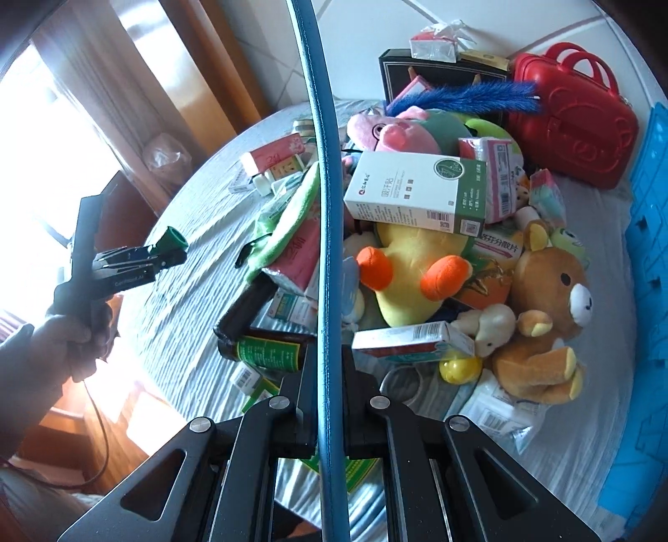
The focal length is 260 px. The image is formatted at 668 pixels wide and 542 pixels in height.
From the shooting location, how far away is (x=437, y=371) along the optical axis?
27.6cm

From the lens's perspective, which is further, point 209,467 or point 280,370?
point 280,370

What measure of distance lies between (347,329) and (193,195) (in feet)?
1.897

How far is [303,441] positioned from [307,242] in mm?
262

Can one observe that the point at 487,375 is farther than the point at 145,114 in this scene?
No

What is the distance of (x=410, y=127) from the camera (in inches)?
10.98

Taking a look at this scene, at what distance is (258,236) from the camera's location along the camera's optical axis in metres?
0.421

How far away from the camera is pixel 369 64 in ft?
1.758

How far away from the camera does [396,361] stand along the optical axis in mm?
274

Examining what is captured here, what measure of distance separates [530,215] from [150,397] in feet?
6.727

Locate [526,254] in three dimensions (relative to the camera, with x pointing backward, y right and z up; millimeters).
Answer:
(-234, 225, 32)

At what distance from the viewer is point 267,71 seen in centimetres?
68.0

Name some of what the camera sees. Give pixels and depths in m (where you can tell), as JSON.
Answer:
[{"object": "blue crate", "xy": [651, 271]}, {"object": "white box", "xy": [418, 192], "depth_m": 0.225}, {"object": "brown bottle", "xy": [267, 350], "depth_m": 0.298}, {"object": "red case", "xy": [572, 121]}, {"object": "thin blue flat toy", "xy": [322, 209]}, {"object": "yellow duck", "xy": [413, 271], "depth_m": 0.249}]

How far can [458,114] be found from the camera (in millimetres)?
348

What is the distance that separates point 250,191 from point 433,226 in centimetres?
43.0

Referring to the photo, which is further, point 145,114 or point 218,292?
point 145,114

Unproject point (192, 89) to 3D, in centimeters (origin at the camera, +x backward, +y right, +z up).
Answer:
(-67.9, -53.3, 74.6)

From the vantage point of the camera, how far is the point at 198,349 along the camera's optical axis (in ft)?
1.241
